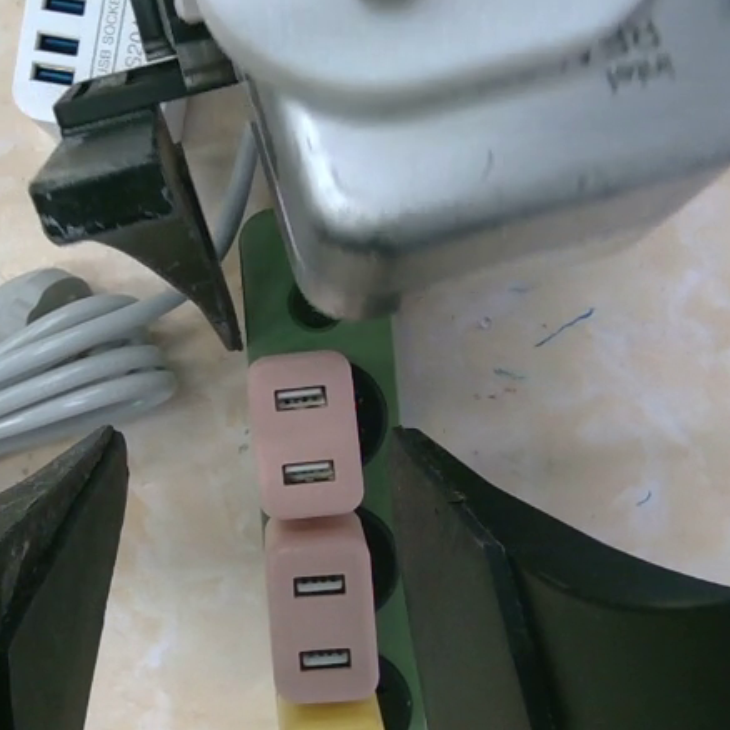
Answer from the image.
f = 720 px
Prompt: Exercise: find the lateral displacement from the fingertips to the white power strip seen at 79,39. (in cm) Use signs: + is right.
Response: -5.7

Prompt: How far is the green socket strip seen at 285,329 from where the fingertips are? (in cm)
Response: 7.8

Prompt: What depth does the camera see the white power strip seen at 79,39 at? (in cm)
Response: 22.0

